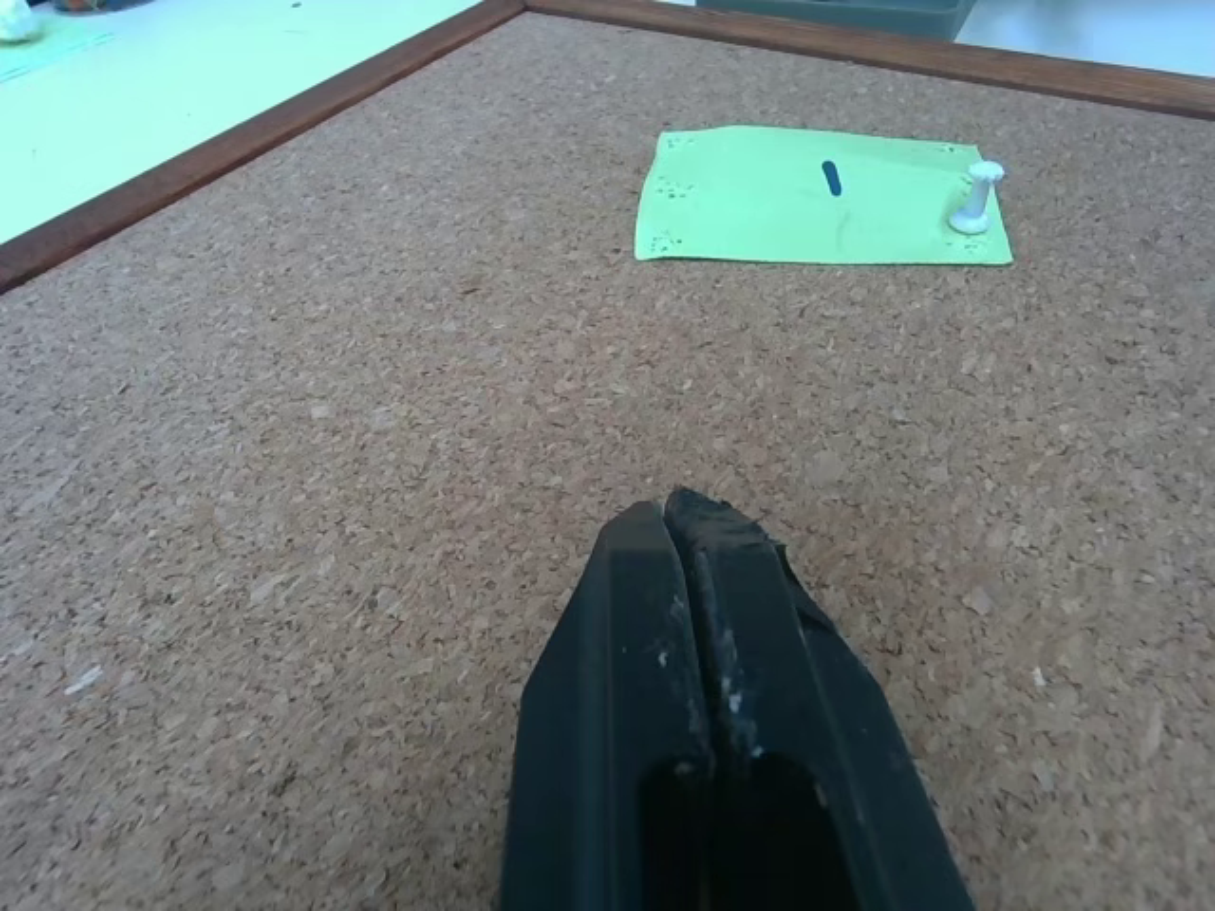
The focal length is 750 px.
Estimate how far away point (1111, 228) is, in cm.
14.9
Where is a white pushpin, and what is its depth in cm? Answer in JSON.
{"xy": [974, 196], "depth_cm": 15.0}
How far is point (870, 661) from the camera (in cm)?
9.4
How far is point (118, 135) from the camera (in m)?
0.242
